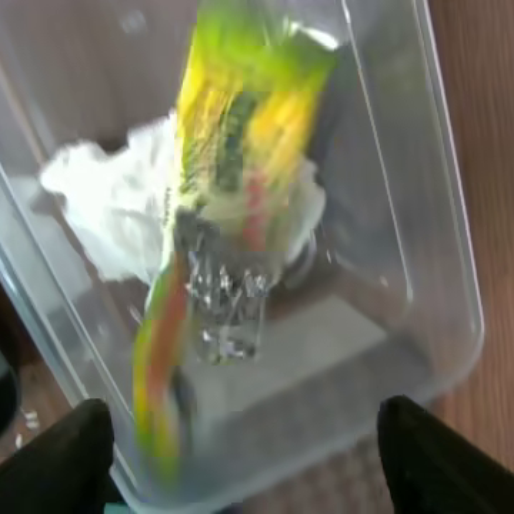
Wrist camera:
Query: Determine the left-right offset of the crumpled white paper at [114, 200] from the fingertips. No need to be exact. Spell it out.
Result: Two inches left
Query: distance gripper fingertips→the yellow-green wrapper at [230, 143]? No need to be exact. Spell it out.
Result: Four inches
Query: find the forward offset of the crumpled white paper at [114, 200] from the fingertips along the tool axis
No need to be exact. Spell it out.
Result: Five inches
